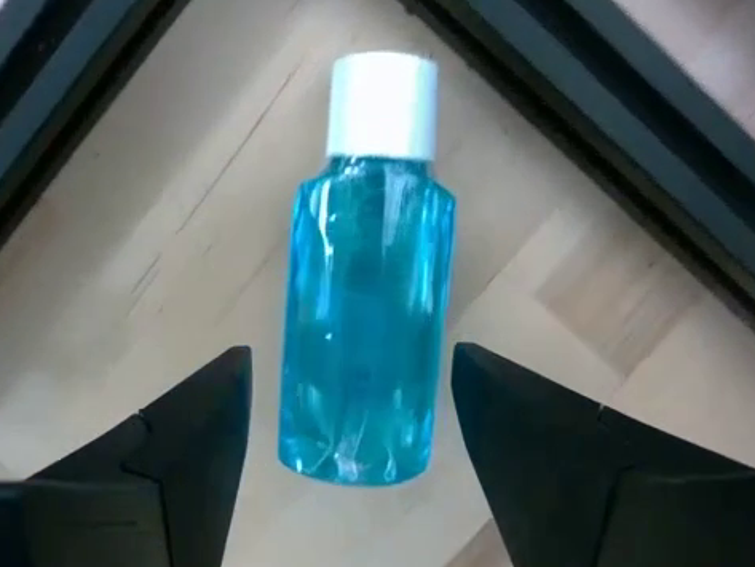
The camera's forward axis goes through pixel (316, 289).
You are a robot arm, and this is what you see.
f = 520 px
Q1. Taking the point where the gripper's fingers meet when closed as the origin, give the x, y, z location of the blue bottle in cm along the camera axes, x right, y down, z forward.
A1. (0.2, -3.4, -0.4)

